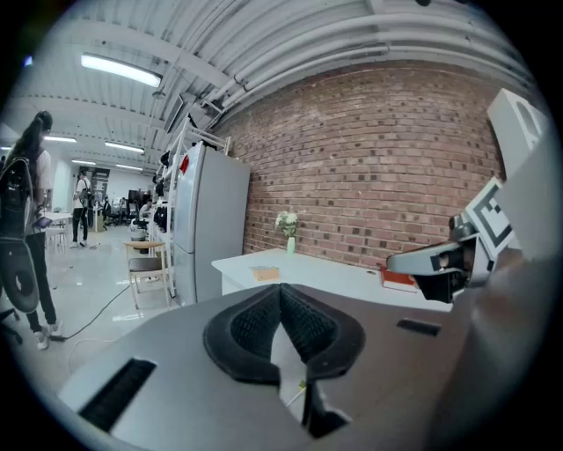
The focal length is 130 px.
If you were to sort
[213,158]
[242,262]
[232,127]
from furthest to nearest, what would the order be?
[232,127] → [213,158] → [242,262]

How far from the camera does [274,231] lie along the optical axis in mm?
1151

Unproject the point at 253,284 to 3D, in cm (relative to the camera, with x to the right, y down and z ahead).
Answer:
(-10.0, 24.3, 48.8)

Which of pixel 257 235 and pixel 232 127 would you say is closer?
pixel 257 235

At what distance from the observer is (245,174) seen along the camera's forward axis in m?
1.22

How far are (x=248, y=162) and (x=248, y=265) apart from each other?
116.4 cm

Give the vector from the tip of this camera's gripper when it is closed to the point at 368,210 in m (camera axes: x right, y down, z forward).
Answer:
(0.549, -0.123, 0.633)

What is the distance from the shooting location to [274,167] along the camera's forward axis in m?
1.17

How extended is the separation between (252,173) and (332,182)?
0.83 metres

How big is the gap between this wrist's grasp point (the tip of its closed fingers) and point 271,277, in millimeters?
475

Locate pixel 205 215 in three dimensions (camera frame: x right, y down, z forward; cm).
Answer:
(-56.9, -5.1, 94.7)

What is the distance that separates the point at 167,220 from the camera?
3.553ft

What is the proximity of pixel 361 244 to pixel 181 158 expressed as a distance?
1790mm

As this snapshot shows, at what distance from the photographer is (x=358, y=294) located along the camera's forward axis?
17.57 inches

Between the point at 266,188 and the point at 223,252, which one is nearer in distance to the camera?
the point at 223,252

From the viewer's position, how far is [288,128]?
109.8cm

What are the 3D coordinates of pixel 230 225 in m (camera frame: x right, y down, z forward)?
(-0.440, 0.035, 1.146)

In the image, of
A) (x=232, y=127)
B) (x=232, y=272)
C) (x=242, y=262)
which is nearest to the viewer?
(x=232, y=272)

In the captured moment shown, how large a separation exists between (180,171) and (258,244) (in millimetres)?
998

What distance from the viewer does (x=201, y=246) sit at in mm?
936

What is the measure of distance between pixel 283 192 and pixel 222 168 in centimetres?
55.5

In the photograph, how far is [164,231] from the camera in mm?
1090

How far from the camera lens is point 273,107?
3.987 ft

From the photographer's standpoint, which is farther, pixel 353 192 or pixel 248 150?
pixel 248 150

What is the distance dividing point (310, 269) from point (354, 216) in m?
0.45

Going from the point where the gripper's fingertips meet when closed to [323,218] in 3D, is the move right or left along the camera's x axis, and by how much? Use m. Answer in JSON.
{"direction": "right", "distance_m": 0.303}

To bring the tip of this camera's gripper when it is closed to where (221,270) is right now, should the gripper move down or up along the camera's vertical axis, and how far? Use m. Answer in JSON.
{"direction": "down", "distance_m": 0.173}
